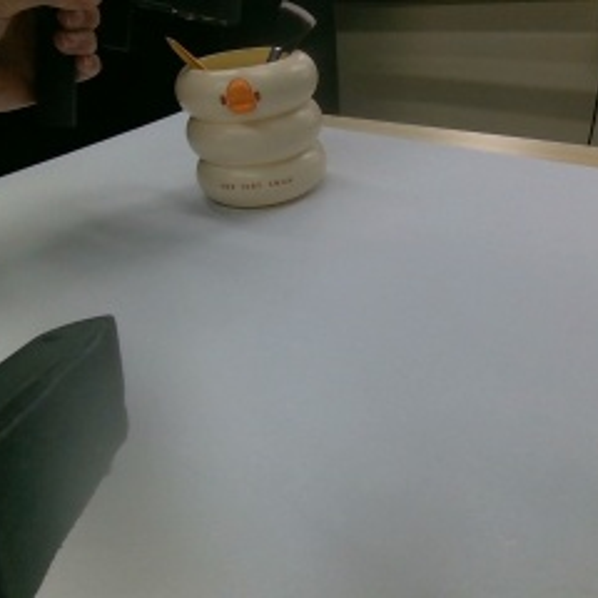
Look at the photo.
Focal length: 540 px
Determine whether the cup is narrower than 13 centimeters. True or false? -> True.
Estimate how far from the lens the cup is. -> Roughly 35.3 centimeters.
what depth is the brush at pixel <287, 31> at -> Close to 39.3 centimeters.
